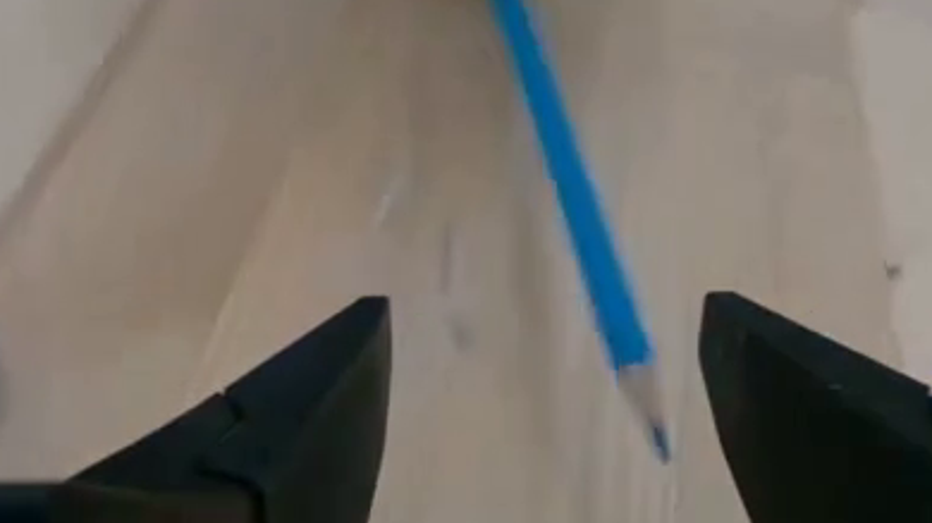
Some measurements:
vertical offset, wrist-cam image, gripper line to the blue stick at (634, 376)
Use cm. 2.8 cm down relative to the gripper axis.
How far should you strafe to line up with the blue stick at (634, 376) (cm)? Around 2.0 cm to the right.
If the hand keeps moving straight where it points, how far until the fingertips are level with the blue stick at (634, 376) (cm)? 2.9 cm more.
